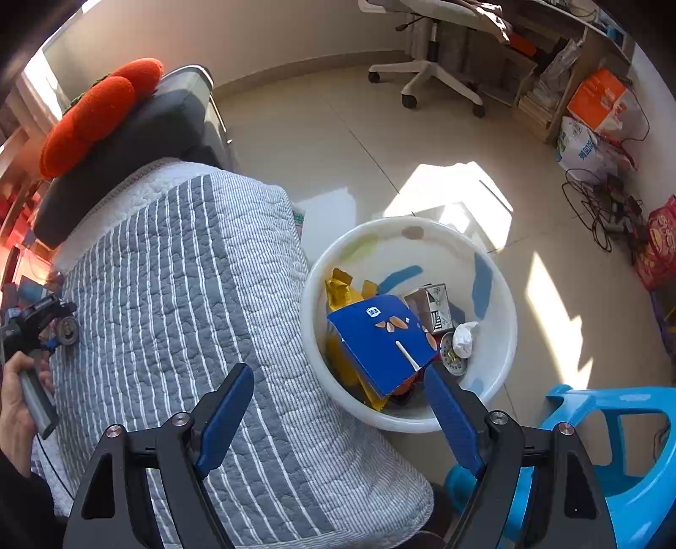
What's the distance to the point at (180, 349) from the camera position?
24.0 cm.

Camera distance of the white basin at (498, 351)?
20.0 cm.

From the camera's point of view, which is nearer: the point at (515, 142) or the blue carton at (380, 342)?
The blue carton at (380, 342).

